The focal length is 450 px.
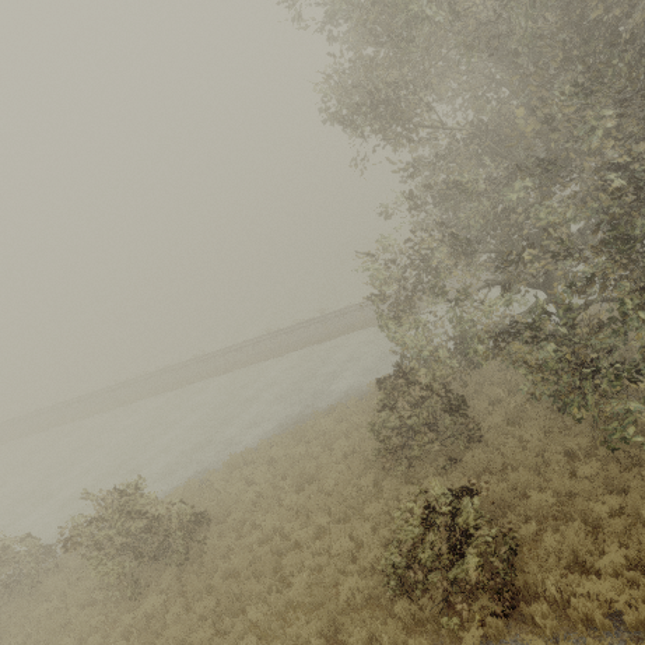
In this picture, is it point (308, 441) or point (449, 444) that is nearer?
point (449, 444)

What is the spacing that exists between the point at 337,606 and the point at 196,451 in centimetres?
1330

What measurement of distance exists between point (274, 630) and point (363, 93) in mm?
14283

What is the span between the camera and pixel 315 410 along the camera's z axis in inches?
818

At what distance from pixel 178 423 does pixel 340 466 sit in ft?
48.9

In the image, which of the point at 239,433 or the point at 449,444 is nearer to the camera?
the point at 449,444

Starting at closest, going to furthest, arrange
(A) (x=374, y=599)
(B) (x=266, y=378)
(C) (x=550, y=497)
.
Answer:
(A) (x=374, y=599) → (C) (x=550, y=497) → (B) (x=266, y=378)

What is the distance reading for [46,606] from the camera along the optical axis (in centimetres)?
1204

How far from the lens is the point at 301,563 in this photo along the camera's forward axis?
11.1 m

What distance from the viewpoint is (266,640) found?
9.40 m

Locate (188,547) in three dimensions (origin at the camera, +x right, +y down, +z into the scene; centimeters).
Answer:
(-391, 658, 1236)

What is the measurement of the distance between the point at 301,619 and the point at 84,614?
6.83 metres

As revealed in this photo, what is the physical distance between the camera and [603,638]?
7199mm

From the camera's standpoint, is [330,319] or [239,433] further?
[330,319]

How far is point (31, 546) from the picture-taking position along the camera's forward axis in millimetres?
13536

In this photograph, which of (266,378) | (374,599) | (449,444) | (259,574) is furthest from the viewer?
(266,378)

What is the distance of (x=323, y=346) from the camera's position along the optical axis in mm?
31124

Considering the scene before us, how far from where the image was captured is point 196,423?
987 inches

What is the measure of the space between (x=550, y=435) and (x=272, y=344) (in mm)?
23681

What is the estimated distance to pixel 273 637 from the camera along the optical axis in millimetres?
9415

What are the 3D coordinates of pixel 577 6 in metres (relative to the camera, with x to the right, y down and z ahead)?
(4.76, -5.86, 9.06)

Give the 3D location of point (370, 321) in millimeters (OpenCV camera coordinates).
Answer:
(3296, 97, 31784)

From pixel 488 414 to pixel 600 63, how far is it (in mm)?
10383
